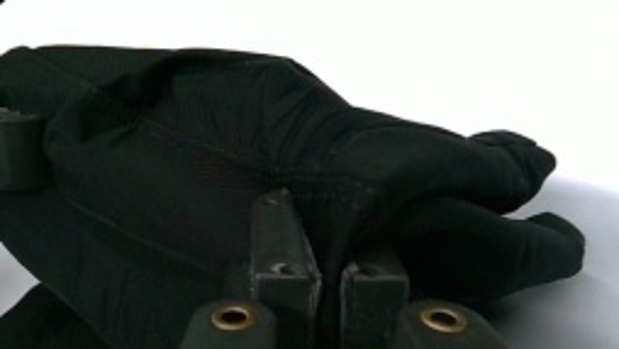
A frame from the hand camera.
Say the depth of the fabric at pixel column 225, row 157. 13.6 cm
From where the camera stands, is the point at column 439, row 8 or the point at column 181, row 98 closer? the point at column 181, row 98
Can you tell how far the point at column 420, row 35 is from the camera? 26.2 cm
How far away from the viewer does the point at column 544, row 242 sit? 13.0 cm
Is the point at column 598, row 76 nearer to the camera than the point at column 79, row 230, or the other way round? the point at column 79, row 230
